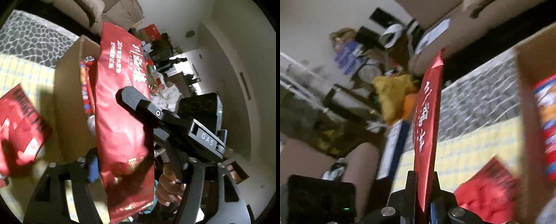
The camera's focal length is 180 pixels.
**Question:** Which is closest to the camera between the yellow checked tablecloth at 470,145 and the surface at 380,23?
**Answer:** The yellow checked tablecloth at 470,145.

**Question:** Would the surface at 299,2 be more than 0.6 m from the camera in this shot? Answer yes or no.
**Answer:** Yes.

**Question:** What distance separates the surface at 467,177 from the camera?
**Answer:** 0.37 m.

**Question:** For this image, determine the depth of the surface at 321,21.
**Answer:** 1.77 m.

